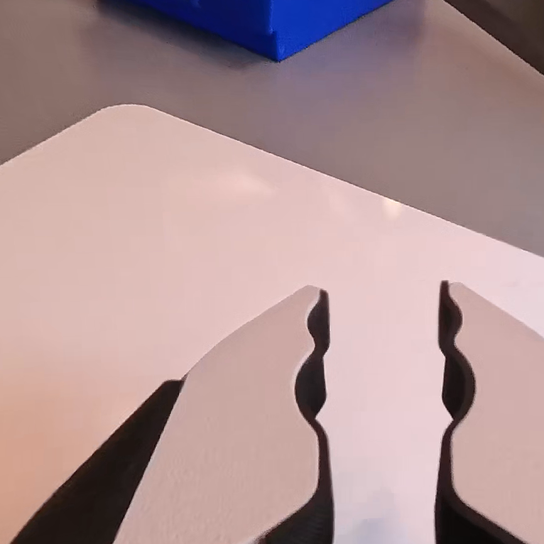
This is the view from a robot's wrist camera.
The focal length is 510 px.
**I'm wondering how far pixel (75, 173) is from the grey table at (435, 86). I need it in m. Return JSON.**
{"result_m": 0.262}

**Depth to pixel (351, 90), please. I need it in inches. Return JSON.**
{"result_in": 15.1}

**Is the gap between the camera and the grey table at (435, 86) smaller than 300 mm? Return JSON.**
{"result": false}

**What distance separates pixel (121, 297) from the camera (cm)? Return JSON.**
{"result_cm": 24.3}

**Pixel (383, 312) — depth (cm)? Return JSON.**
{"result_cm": 23.1}

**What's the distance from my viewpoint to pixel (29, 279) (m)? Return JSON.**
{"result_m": 0.252}

